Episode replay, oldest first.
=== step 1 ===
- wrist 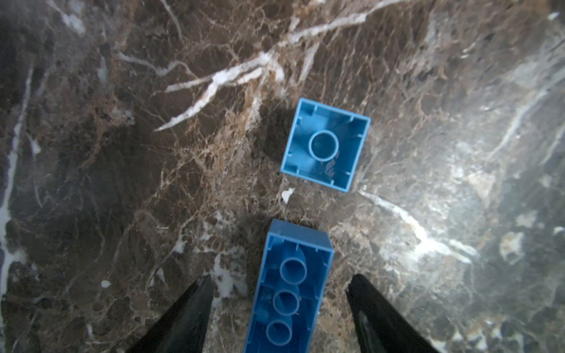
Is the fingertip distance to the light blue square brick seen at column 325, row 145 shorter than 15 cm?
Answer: Yes.
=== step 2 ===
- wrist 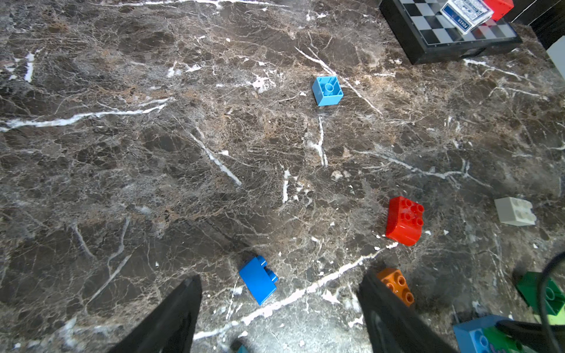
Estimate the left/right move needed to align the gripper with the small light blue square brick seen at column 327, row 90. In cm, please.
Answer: right by 7
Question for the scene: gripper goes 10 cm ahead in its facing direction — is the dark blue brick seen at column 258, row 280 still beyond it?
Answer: No.
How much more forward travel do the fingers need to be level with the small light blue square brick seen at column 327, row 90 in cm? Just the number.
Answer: 23
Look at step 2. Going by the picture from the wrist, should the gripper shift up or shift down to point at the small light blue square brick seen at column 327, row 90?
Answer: up
